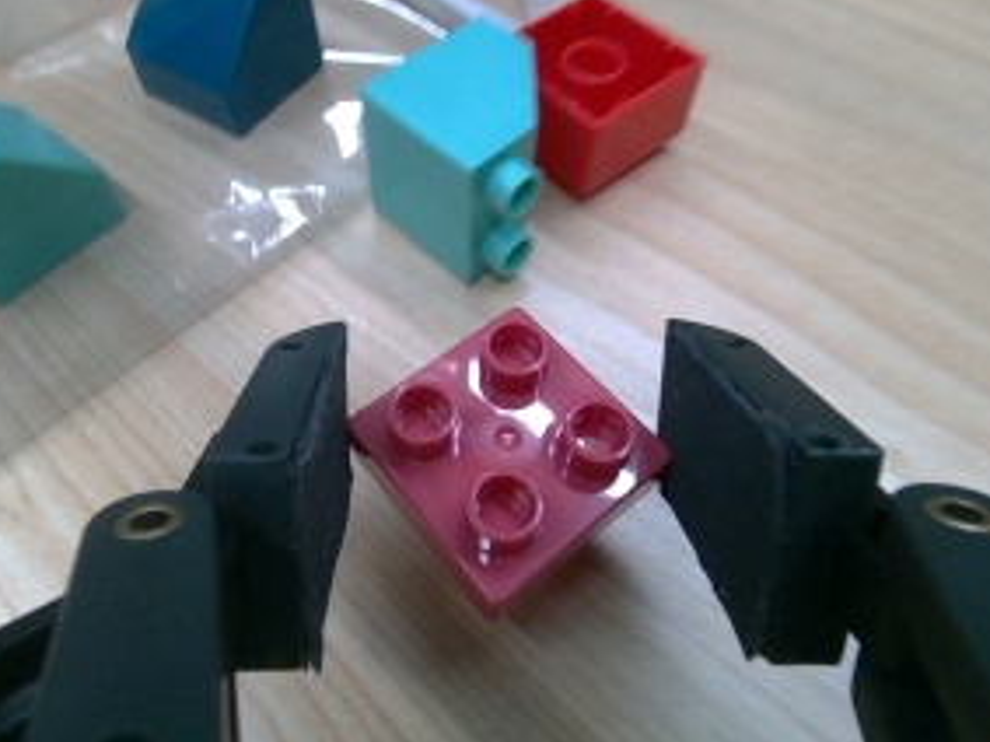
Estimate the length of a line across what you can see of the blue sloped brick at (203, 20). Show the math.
True size ≈ 4.0 cm
Edge pixels: (138, 5), (319, 47)
Size in pixels = √((319 − 138)² + (47 − 5)²) = 186 px
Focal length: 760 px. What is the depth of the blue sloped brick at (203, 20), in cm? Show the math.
Depth = focal length × true size / size in pixels = 760 × 4.0 / 186 = 16.3 cm
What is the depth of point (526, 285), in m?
0.148
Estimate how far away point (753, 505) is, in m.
0.074
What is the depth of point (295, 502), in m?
0.068
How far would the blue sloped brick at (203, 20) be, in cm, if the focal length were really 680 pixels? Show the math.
Depth = focal length × true size / size in pixels = 680 × 4.0 / 186 = 14.6 cm
